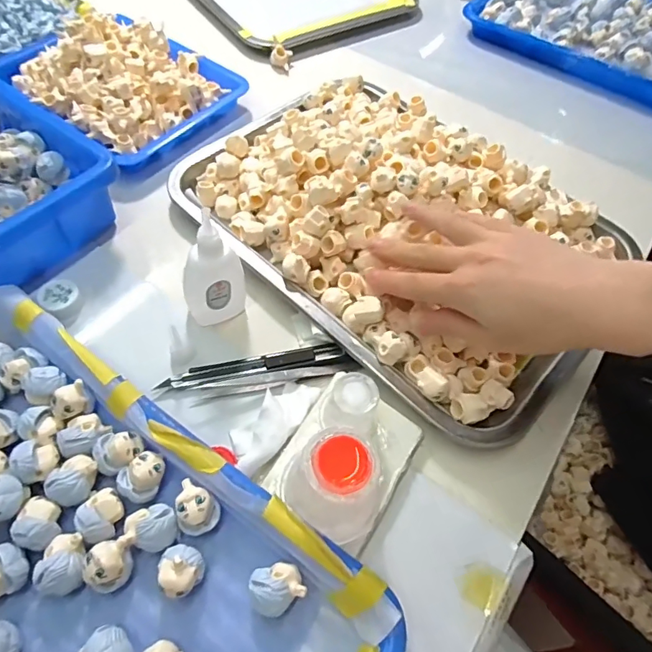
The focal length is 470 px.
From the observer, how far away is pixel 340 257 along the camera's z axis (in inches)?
14.95

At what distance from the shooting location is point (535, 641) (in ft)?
1.971

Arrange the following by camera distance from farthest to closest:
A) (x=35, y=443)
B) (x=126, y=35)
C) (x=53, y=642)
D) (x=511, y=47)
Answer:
(x=511, y=47)
(x=126, y=35)
(x=35, y=443)
(x=53, y=642)

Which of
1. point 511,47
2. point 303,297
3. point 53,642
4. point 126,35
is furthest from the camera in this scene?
point 511,47

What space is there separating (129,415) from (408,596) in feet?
0.630

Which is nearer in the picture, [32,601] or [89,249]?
[32,601]

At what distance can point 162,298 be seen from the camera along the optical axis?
360mm

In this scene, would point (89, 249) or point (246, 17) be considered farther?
point (246, 17)

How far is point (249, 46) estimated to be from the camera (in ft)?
1.805

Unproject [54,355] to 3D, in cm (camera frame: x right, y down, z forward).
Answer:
(-17.9, 1.9, 30.3)

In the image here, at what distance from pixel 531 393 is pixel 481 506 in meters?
0.084

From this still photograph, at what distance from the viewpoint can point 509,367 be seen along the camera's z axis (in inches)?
12.94

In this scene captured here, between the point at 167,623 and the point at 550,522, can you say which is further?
the point at 550,522

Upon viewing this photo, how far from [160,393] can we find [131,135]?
0.811 ft

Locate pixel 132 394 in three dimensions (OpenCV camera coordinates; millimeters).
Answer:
(-119, 42, 284)

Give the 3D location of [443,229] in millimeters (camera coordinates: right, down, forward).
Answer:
(78, -64, 313)

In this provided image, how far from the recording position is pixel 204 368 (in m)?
0.325

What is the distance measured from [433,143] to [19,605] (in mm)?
431

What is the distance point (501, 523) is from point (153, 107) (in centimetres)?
45.5

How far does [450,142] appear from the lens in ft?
1.378

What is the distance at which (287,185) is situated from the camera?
1.234ft

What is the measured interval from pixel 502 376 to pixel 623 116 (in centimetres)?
41.0

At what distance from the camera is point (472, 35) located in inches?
23.74
